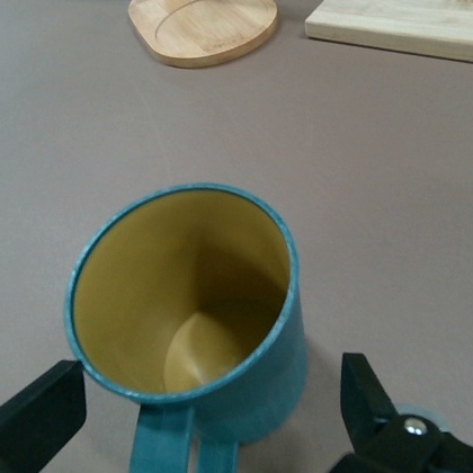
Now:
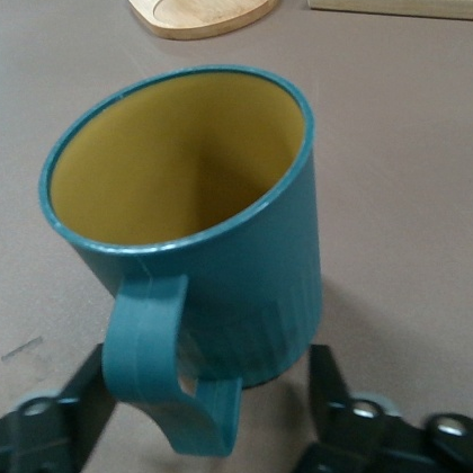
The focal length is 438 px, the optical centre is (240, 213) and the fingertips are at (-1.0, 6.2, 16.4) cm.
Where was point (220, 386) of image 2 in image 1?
[219, 449]
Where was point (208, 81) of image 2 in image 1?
[206, 195]
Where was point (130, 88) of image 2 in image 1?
[134, 204]
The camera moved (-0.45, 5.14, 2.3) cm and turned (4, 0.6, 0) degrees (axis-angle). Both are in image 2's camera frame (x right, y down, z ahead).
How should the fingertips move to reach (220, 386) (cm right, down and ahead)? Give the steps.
Same point in image 1: (219, 449)
Lens distortion: small
With the camera's turn undone = (219, 449) rotated by (-4, -0.6, 0) degrees = (213, 490)
Parallax in y = 490 - 386 = 104 px
Pixels from centre = 490 - 213 = 277 px
Depth = (focal length × move down - pixels from centre × move ahead) / parallax = (438 × 5.14 - 277 × 2.3) / 104 = (2251.32 - 637.1) / 104 = 1614.22 / 104 = 15.5 cm
Right of the camera = (x - centre x) × depth / focal length = (220 - 240) × 15.5 / 438 = -0.7 cm
Down from the camera = (y - centre y) × depth / focal length = (386 - 213) × 15.5 / 438 = 6.1 cm
Offset = (right, down, depth) - fingertips = (-0.7, 6.1, 15.5) - (-1.0, 6.2, 16.4) = (0.3, -0.1, -0.9) cm
If I closed now, would that point be between the fingertips? yes
